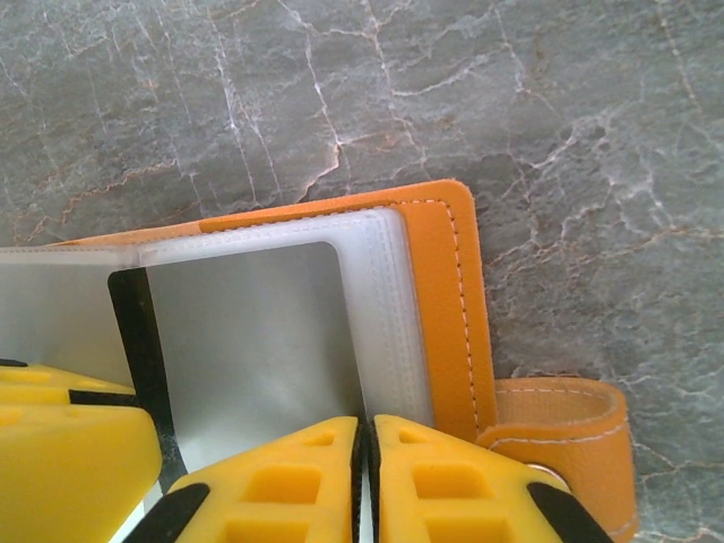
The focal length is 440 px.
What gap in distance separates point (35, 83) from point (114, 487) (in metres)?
0.103

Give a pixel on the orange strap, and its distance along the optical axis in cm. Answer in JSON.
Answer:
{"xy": [566, 436], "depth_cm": 7.3}

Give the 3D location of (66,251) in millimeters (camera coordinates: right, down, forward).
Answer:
(-74, -4, 108)

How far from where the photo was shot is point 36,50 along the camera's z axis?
112mm

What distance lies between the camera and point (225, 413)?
3.88 inches

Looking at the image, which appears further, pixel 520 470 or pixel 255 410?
pixel 255 410

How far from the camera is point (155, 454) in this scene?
0.091 metres

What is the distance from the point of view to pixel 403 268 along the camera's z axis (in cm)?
8.2

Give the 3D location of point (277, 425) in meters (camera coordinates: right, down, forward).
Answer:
(-0.019, 0.034, 0.096)

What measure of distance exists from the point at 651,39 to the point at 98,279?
121 mm

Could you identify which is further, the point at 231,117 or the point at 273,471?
the point at 231,117

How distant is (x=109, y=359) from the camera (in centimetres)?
10.7

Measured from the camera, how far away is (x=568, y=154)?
0.079 m

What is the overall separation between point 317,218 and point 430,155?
0.025 metres

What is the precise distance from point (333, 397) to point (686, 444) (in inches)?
2.64

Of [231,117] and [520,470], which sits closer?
[520,470]

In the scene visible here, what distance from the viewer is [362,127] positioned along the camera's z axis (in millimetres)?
90

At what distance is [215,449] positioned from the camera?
101 mm
